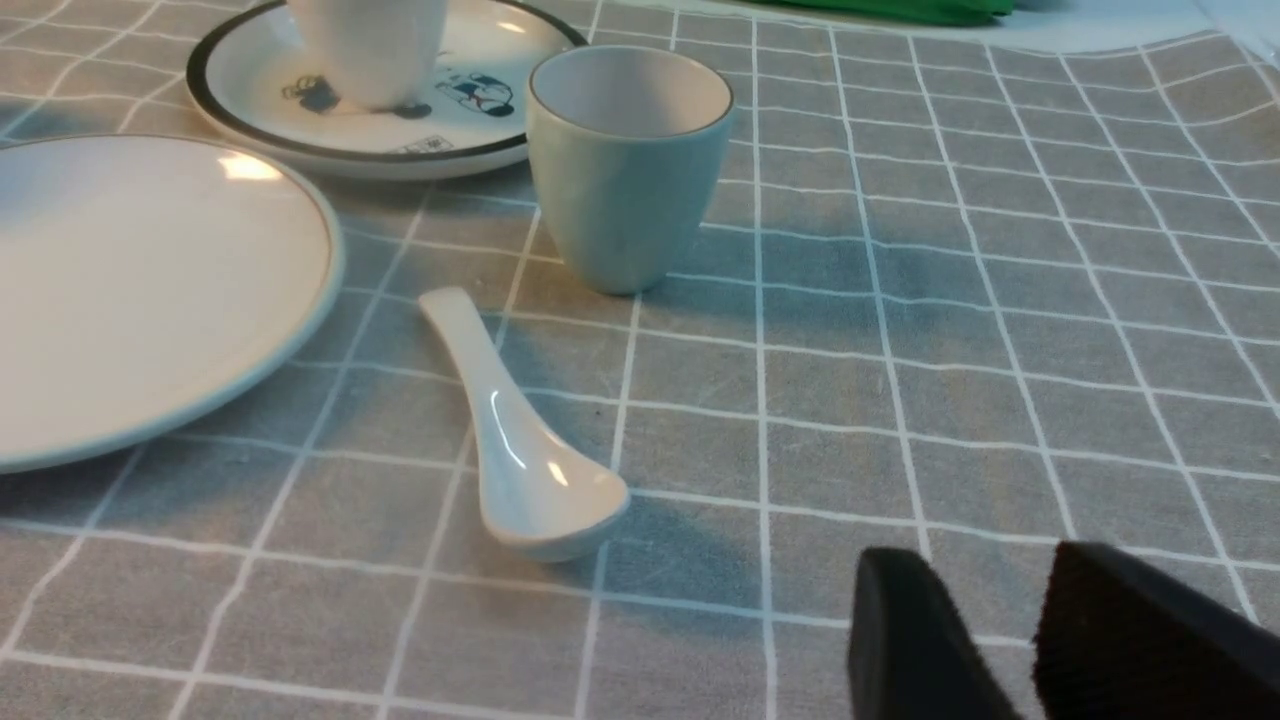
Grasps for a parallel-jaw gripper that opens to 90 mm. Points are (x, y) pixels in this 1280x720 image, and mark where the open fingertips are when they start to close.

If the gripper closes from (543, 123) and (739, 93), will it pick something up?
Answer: No

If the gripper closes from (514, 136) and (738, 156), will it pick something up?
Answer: Yes

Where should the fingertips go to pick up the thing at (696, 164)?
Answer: [[503, 153], [747, 174]]

